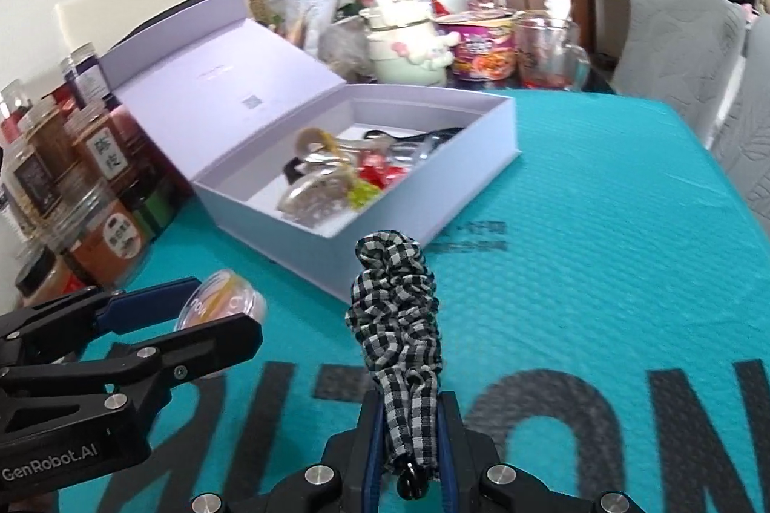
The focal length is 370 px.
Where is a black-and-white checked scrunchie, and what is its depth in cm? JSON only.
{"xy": [392, 315], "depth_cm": 13.0}
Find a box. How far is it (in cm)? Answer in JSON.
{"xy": [213, 86], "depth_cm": 33.6}
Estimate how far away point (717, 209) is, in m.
0.22
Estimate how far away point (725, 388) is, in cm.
14.5
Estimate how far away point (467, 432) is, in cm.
9.7
